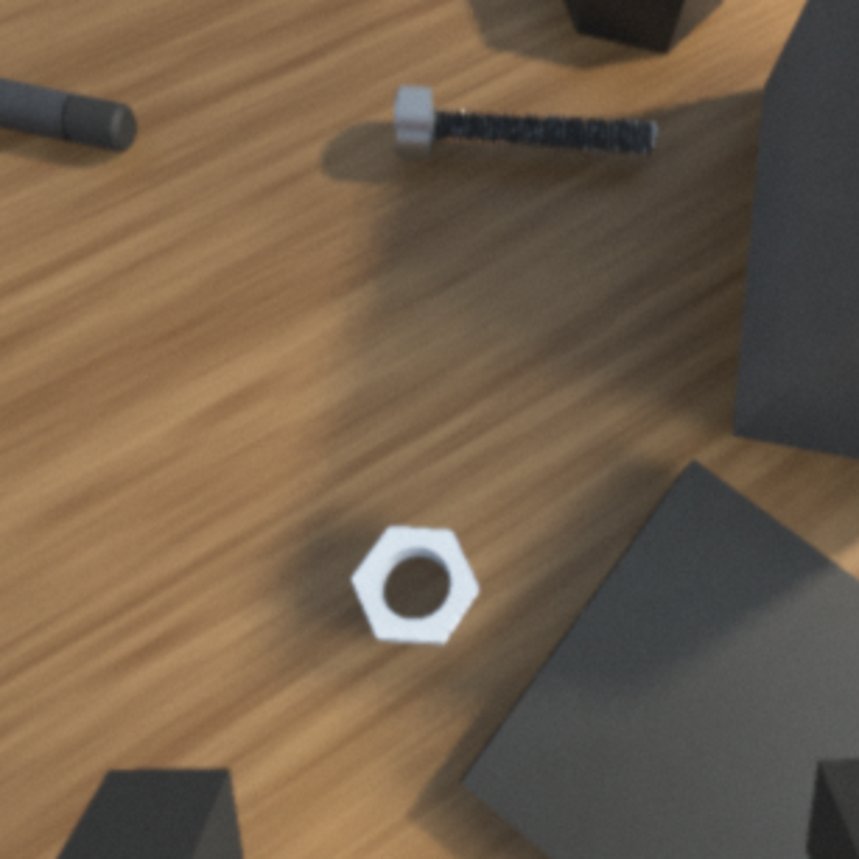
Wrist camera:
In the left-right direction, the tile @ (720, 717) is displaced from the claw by 0.034 meters to the right.
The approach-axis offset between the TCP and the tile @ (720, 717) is 0.041 meters.
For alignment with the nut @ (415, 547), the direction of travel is left.
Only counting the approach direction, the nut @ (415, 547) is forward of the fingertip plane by 0.055 meters.
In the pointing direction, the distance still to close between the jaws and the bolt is 0.113 meters.
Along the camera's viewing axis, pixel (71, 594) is 0.157 meters out.
